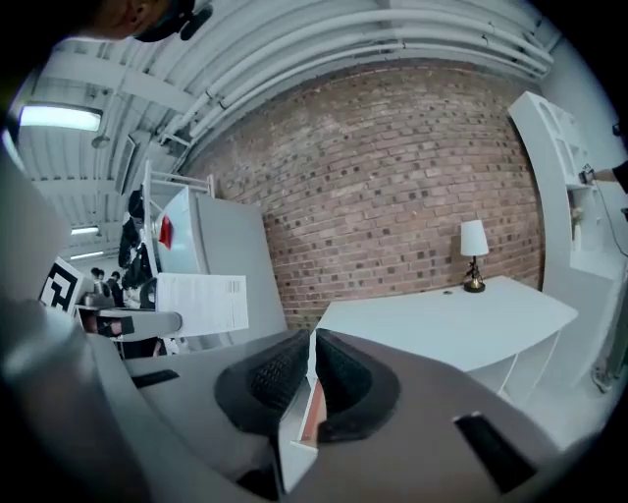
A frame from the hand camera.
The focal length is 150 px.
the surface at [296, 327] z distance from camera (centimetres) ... 111.4
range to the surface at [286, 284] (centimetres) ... 109.2
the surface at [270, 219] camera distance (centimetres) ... 106.8
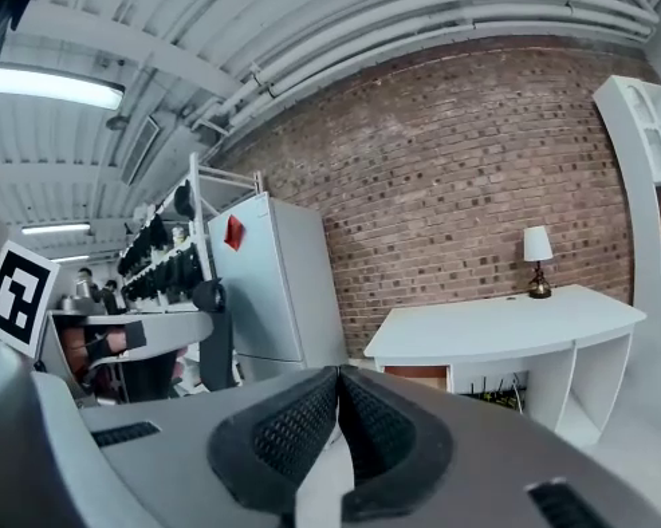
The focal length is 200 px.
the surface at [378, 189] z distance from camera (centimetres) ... 124.9
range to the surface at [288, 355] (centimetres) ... 95.4
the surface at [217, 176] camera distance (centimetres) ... 133.6
